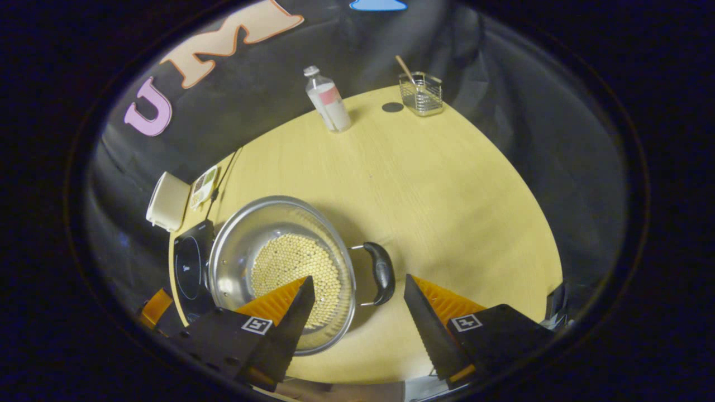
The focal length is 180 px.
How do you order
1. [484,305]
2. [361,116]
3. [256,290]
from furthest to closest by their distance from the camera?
[361,116], [256,290], [484,305]

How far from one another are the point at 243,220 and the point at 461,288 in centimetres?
36.6

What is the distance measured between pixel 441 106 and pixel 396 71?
239 millimetres

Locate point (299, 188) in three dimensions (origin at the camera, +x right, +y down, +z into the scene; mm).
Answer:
(-121, -38, 348)

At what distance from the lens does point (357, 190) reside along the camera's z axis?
1.029ft

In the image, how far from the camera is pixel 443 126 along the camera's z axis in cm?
33.7

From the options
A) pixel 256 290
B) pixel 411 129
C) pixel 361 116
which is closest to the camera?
pixel 256 290

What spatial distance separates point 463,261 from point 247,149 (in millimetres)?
669

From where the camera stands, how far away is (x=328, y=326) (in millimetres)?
198

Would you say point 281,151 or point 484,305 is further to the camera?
point 281,151

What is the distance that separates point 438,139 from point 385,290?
333mm

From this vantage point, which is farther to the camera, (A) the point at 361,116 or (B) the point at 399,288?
(A) the point at 361,116

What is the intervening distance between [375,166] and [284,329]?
31.5 cm

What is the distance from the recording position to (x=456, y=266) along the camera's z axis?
0.718 feet

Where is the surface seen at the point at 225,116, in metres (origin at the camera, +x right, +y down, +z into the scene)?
(-0.420, -0.319, 0.378)

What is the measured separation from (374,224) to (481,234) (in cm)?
17.3

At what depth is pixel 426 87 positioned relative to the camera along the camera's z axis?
0.29 metres

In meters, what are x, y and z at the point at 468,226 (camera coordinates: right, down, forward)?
(0.169, 0.038, 0.238)

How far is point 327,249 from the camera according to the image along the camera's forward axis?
0.27 meters

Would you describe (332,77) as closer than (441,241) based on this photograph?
No

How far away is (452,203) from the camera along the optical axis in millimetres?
262

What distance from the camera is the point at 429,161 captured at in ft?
1.00

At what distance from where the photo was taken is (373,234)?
27.2 cm
